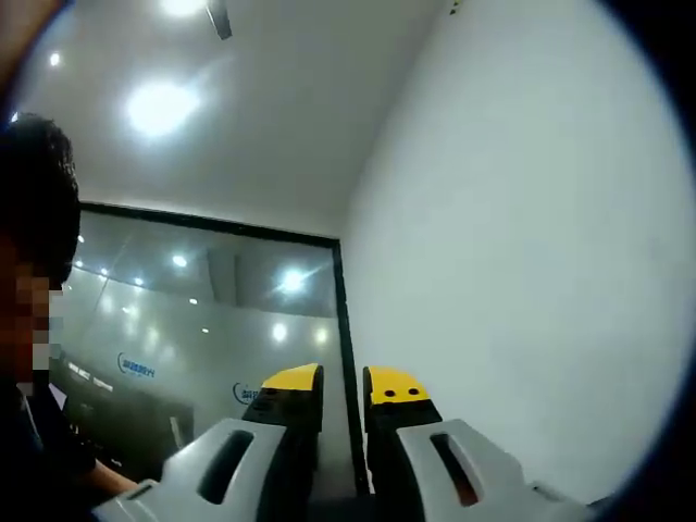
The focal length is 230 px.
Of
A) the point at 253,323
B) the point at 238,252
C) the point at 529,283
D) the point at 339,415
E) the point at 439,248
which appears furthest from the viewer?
the point at 238,252

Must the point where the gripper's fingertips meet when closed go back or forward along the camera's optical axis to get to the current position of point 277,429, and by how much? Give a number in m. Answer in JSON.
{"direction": "back", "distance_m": 0.072}

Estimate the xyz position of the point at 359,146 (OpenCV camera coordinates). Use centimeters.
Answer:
(8.0, -64.7, 118.9)

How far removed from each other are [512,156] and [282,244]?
1.352 metres

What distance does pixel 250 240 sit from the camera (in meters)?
1.386

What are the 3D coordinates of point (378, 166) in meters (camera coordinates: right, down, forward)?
(0.175, -0.488, 1.123)

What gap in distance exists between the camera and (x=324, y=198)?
55.68 inches

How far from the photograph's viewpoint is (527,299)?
1.141 ft

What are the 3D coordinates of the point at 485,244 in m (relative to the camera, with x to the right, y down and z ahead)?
(0.335, -0.039, 0.476)

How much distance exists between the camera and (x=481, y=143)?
19.23 inches

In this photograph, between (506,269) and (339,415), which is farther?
(339,415)

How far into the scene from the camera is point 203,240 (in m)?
1.244

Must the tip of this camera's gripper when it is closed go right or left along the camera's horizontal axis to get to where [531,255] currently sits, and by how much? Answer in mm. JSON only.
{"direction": "right", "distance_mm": 363}

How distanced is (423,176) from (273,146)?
2.764ft

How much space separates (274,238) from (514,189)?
1.369 m

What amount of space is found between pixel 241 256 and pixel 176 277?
42.6 centimetres

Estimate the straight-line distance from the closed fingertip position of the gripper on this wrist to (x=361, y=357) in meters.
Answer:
0.980

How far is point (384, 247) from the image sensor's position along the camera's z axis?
3.184ft

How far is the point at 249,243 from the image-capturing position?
1372 millimetres

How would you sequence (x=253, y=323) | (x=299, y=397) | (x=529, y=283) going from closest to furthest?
1. (x=299, y=397)
2. (x=529, y=283)
3. (x=253, y=323)

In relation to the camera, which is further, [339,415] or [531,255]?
[339,415]

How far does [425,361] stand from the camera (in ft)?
2.006

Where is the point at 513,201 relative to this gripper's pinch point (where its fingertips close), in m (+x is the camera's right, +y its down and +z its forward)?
(0.363, -0.186, 0.272)

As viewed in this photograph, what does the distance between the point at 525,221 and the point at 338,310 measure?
3.571ft

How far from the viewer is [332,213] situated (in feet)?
4.933

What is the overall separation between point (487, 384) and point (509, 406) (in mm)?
82

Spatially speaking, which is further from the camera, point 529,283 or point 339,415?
point 339,415
